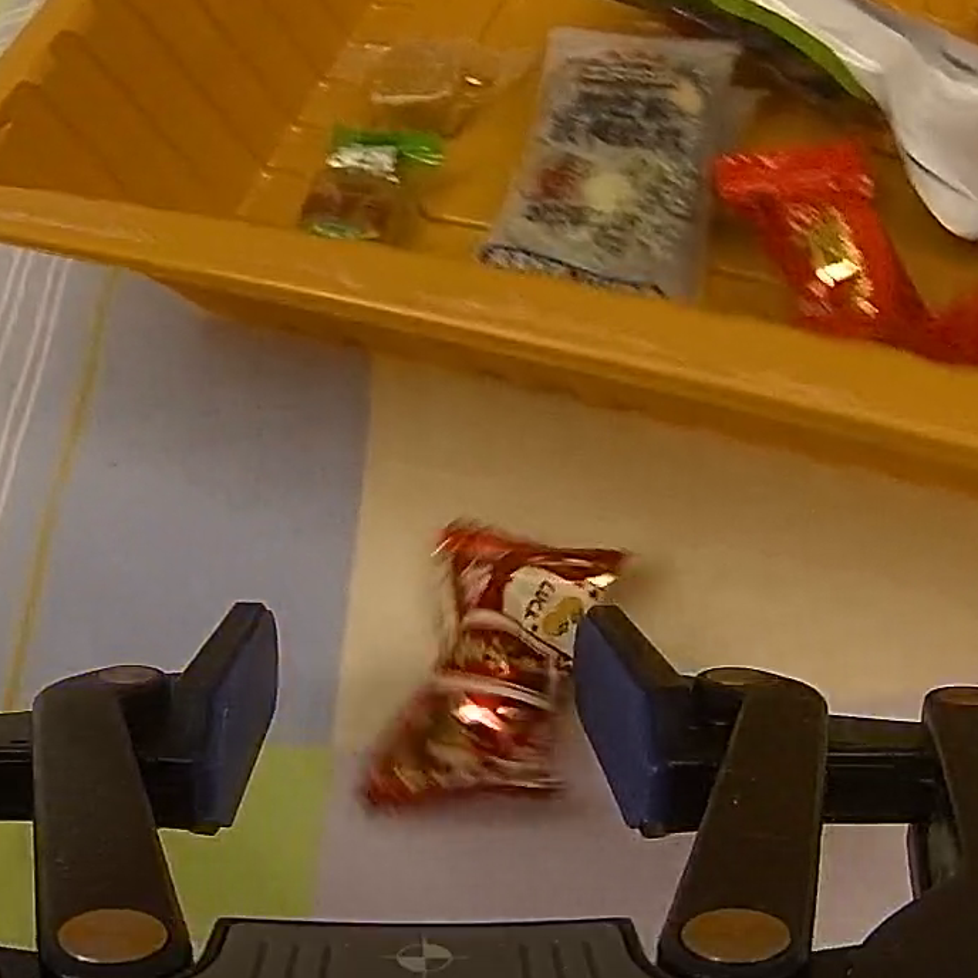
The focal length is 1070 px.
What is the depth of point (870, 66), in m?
0.198
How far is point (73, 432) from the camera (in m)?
0.235
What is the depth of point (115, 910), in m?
0.059
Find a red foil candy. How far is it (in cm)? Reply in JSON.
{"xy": [476, 729], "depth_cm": 16.5}
